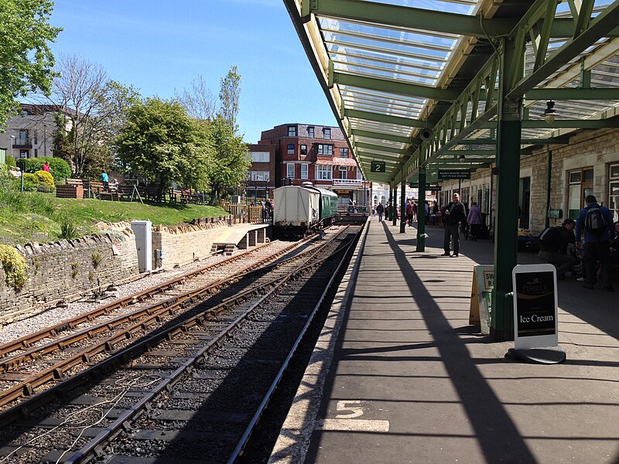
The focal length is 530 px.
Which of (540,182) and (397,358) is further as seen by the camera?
(540,182)

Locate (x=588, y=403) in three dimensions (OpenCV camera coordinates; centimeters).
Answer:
(230, 141, 438)

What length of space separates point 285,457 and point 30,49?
28013 mm

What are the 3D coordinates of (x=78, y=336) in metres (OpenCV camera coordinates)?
(-3.84, 1.73, 8.83)

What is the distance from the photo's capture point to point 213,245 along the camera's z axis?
24.9 metres

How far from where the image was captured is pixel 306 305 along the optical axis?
12094mm

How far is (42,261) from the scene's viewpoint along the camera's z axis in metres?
12.0

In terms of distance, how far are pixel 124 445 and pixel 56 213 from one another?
44.9 feet

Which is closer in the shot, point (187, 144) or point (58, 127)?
point (187, 144)

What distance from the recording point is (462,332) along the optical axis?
679 cm

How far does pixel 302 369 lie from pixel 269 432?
6.99 ft

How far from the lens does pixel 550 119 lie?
10484 millimetres

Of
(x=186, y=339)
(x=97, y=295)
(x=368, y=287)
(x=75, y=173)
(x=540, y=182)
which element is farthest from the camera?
(x=75, y=173)

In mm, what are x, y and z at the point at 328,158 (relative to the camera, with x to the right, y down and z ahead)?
(2604, -10149, 73000)

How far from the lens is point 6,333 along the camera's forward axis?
9.38 metres

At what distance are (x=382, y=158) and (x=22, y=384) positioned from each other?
19.8m

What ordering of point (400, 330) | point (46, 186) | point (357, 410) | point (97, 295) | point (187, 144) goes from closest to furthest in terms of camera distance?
point (357, 410) → point (400, 330) → point (97, 295) → point (46, 186) → point (187, 144)

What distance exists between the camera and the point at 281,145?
7362cm

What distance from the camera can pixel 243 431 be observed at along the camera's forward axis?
5.43m

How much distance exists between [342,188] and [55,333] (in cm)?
6589

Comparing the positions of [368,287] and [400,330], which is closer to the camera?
[400,330]

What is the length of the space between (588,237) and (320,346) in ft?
19.7

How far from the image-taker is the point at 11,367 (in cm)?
739
